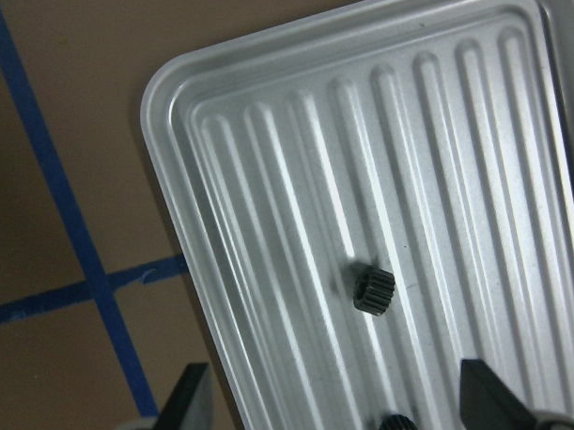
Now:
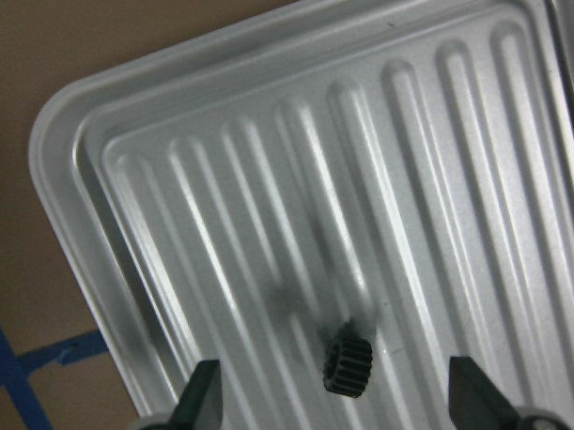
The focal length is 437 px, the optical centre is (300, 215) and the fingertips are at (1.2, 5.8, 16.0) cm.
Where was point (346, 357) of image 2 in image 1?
[374, 282]
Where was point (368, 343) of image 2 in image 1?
[392, 274]
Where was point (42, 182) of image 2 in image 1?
[148, 132]
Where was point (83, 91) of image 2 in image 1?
[184, 62]
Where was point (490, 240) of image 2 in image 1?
[491, 198]
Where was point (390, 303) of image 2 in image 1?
[408, 246]
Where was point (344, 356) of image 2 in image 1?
[373, 281]
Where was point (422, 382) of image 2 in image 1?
[430, 312]
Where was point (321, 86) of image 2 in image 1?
[366, 70]
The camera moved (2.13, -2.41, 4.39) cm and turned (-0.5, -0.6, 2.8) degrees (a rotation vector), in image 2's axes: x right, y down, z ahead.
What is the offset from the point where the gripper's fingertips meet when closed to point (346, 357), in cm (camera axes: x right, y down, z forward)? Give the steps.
Match in image 1: (374, 282)
Lens distortion: small
Corrected for the turn = (374, 282) rotated by (0.5, 0.6, -2.8) degrees = (382, 274)
Disparity in y = 274 - 357 = -83 px
Pixels from centre = 274 - 215 = 59 px
Depth = (focal length * move down - pixels from centre * move ahead) / disparity = (437 * (-2.41) - 59 * 4.39) / (-83) = (-1053.17 - 259.01) / (-83) = -1312.18 / (-83) = 15.8 cm
Right of the camera = (x - centre x) * depth / focal length = (346 - 300) * 15.8 / 437 = 1.7 cm
Down from the camera = (y - centre y) * depth / focal length = (357 - 215) * 15.8 / 437 = 5.1 cm
From the fingertips = (right, down, depth) - fingertips = (1.7, 5.1, 15.8) - (1.2, 5.8, 16.0) = (0.5, -0.7, -0.2) cm
Between the fingers? yes
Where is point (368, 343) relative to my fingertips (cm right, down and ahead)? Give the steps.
Match in image 1: (392, 274)
Lens distortion: small
Corrected for the turn = (392, 274) rotated by (0.5, 0.6, -2.8) degrees = (399, 266)
Disparity in y = 266 - 343 = -77 px
Pixels from centre = 266 - 215 = 51 px
Depth = (focal length * move down - pixels from centre * move ahead) / disparity = (437 * (-2.41) - 51 * 4.39) / (-77) = (-1053.17 - 223.89) / (-77) = -1277.06 / (-77) = 16.6 cm
Right of the camera = (x - centre x) * depth / focal length = (368 - 300) * 16.6 / 437 = 2.6 cm
Down from the camera = (y - centre y) * depth / focal length = (343 - 215) * 16.6 / 437 = 4.9 cm
From the fingertips = (right, down, depth) - fingertips = (2.6, 4.9, 16.6) - (1.2, 5.8, 16.0) = (1.4, -0.9, 0.6) cm
Between the fingers? maybe
